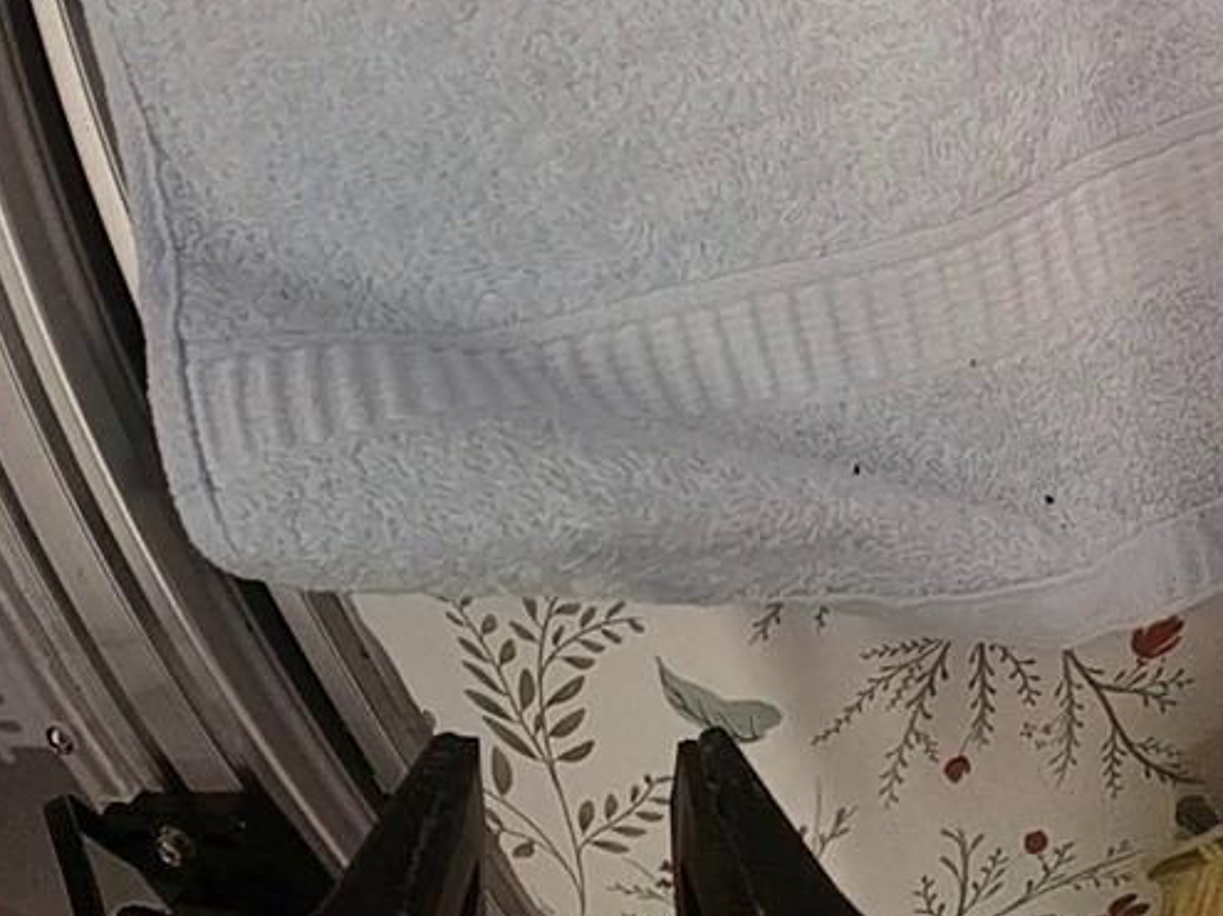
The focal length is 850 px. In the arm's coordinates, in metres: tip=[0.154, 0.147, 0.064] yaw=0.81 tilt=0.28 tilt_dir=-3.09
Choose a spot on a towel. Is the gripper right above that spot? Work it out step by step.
Towel: at (701, 172)
Where the gripper would land: (621, 611)
Error right in the picture ≈ 0.010 m
Error up in the picture ≈ 0.066 m
Picture right, in the arm's axes = (cos(yaw), sin(yaw)) = (cos(0.81), sin(0.81)) = (0.689, 0.724)
Picture up, in the arm's axes = (-sin(yaw), cos(yaw)) = (-0.724, 0.689)
Move = error right · picture right + error up · picture up = 0.010 · (0.689, 0.724) + 0.066 · (-0.724, 0.689) = (-0.041, 0.053) m
Goal = tip + move = (0.154, 0.147) + (-0.041, 0.053) = (0.113, 0.200) m
Length of the move = √((-0.041)² + 0.053²) = 0.067 m
Lined up (within 0.02 m)? 0.067 ≥ 0.02, so no
